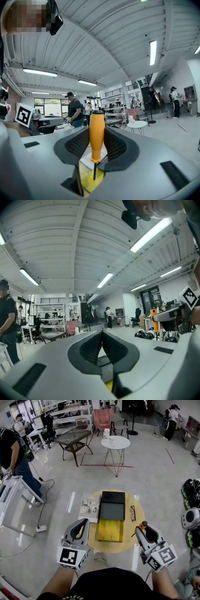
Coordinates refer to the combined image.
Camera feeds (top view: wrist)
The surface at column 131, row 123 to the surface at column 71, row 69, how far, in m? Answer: 2.96 metres.
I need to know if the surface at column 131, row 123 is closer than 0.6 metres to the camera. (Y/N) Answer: N.
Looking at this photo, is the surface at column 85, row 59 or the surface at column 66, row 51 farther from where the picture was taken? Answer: The surface at column 85, row 59.
